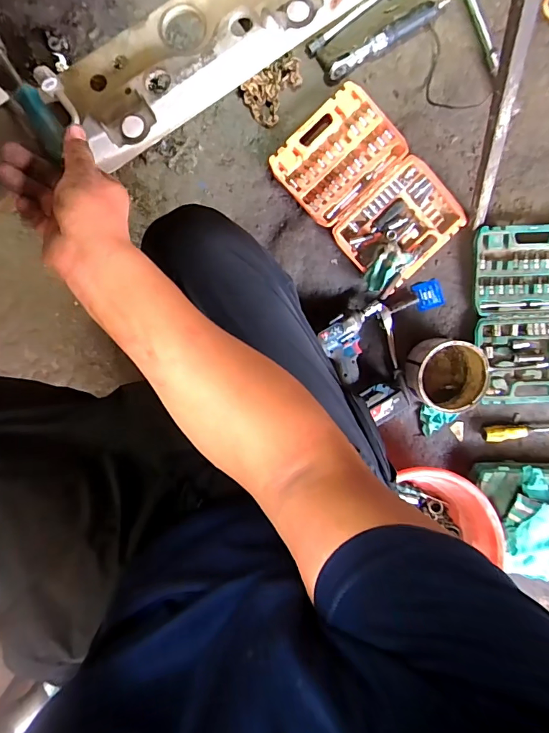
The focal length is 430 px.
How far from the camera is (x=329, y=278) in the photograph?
955 millimetres

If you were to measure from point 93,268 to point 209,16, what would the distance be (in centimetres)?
30.0

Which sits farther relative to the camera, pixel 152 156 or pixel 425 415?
pixel 425 415

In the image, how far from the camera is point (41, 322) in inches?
35.34

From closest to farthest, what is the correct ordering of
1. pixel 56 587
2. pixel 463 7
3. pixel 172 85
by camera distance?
pixel 172 85 < pixel 56 587 < pixel 463 7

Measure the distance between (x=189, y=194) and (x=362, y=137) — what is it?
392 mm

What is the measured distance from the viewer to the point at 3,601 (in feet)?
1.444

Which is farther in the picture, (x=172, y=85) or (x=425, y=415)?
(x=425, y=415)

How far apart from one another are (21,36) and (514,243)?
3.784 feet

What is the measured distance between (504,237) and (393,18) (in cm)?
51.0

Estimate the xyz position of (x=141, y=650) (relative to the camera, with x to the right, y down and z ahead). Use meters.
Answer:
(-0.101, 0.215, 0.328)

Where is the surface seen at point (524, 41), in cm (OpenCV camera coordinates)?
(33.9, -44.3, 57.0)

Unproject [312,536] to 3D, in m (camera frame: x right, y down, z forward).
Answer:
(0.027, 0.120, 0.306)

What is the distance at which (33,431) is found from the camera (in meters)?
0.472

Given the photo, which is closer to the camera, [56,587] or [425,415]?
[56,587]

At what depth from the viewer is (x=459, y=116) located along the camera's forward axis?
3.007 ft

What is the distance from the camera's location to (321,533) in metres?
0.298

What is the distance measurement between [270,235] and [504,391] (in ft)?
2.065

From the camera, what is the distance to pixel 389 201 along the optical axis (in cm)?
90.7

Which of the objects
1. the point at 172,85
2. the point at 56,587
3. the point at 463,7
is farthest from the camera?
the point at 463,7

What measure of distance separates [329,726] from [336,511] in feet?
0.398

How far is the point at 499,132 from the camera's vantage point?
699mm

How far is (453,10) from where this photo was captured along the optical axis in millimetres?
880
